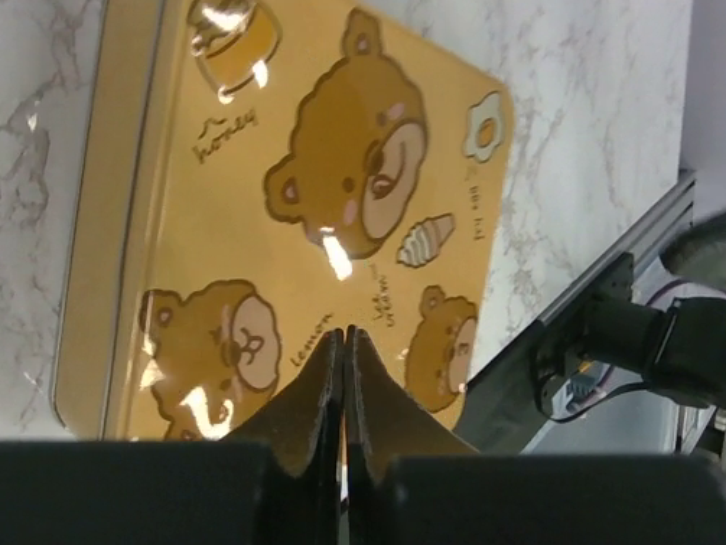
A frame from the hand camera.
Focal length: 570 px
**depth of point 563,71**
approx. 0.428 m

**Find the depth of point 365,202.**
approx. 0.221 m

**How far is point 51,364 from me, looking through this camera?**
approx. 0.208 m

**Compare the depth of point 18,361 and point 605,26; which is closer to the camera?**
point 18,361

